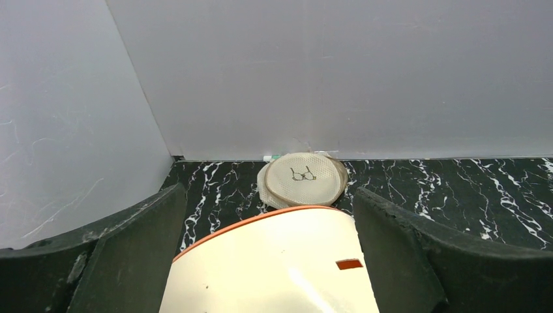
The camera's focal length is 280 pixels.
- fingertips to the big cream cylinder at (274,267) under 10 cm? Yes or no?
- yes
